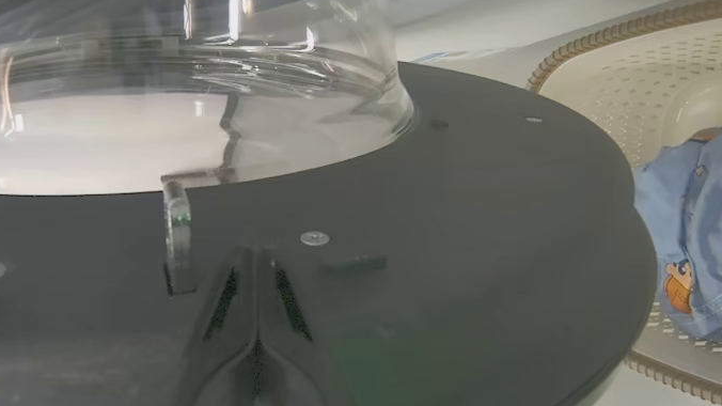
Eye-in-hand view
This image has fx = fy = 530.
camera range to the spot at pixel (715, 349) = 40.7 cm
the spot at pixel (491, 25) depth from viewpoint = 46.0 cm
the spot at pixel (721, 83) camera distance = 42.8 cm
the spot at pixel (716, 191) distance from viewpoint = 39.3 cm
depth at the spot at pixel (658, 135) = 47.4 cm
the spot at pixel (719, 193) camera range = 39.1 cm
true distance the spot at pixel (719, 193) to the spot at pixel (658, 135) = 9.5 cm
